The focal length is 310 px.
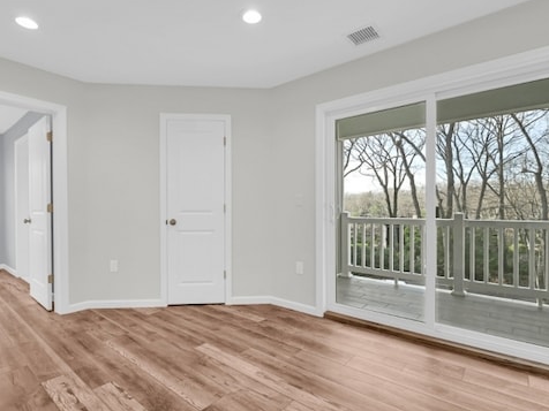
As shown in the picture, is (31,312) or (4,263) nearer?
(31,312)

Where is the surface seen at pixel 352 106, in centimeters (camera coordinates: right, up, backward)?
(70, 90, -291)

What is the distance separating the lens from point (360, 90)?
2.84m

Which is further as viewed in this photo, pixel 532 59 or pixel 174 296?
pixel 174 296

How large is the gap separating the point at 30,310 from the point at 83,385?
195cm

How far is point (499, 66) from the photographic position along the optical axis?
220cm

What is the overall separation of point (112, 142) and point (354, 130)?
2642 mm

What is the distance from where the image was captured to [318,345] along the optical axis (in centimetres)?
240

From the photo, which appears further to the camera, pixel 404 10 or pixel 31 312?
pixel 31 312

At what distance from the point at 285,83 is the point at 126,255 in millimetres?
2514

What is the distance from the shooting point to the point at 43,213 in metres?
3.20

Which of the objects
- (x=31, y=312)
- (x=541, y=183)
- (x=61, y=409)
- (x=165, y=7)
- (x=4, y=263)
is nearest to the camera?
(x=61, y=409)

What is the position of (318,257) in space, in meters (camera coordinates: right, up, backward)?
(0.43, -0.52, -3.08)

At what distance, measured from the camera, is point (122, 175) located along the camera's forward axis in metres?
3.26

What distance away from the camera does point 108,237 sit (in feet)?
10.6

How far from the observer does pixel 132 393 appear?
1702 millimetres

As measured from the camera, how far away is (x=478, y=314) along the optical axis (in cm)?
288

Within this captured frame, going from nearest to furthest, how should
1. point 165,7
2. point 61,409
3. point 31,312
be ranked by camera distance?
point 61,409, point 165,7, point 31,312

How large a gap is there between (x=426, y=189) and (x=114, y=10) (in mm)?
2651

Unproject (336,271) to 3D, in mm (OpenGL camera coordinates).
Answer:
(615, -674, -3176)

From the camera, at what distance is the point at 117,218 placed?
10.6ft

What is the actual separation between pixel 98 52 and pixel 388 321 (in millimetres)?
3397

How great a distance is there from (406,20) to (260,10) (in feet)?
3.40
